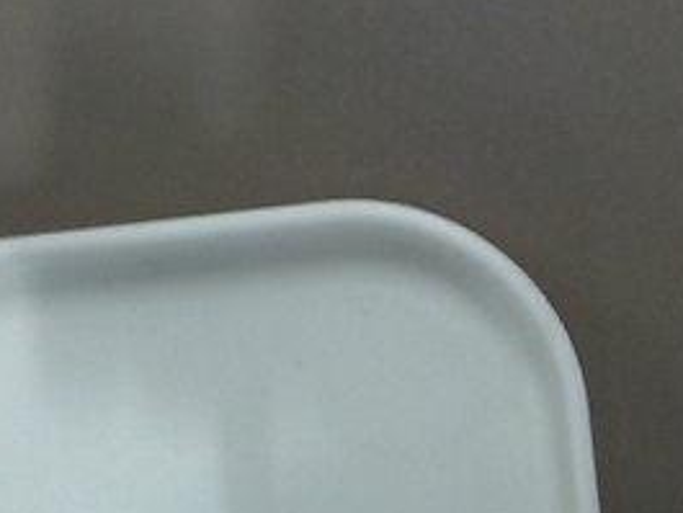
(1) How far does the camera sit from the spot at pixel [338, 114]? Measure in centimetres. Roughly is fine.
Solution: 19
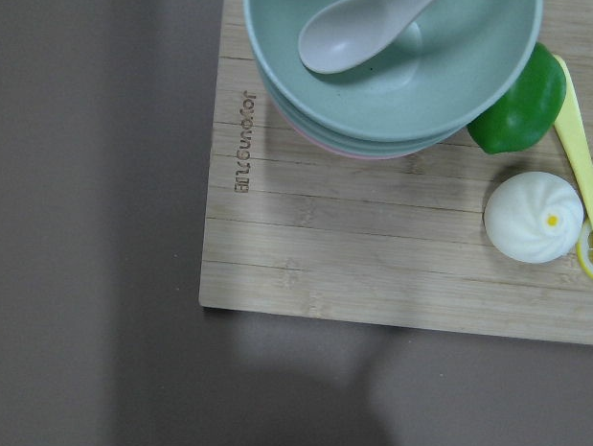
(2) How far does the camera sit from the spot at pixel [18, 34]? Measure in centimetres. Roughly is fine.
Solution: 32
